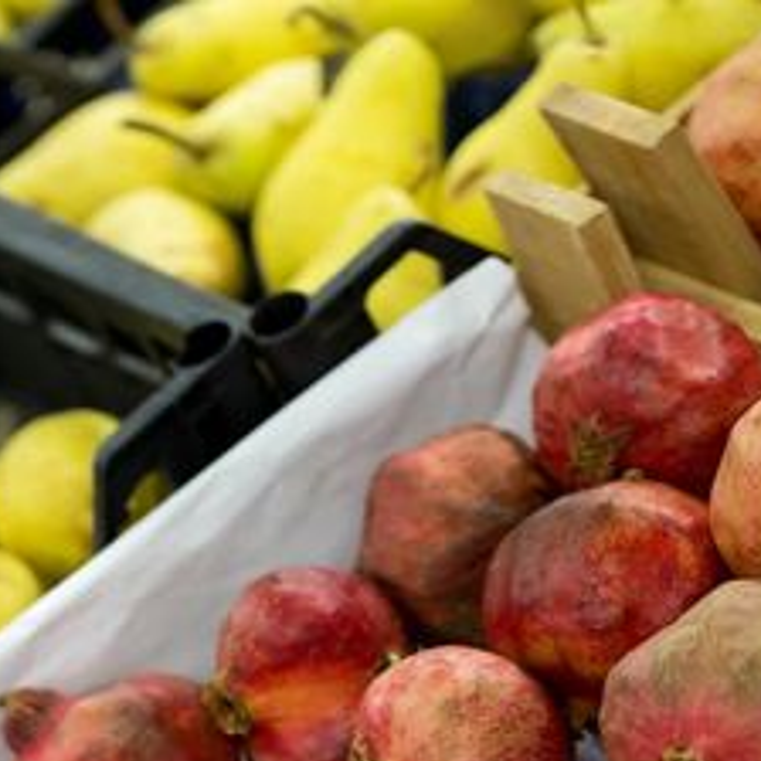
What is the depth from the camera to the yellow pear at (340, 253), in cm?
157.6
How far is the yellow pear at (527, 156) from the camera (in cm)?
157.7
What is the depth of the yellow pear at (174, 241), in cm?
169.3
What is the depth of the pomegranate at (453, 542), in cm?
136.2
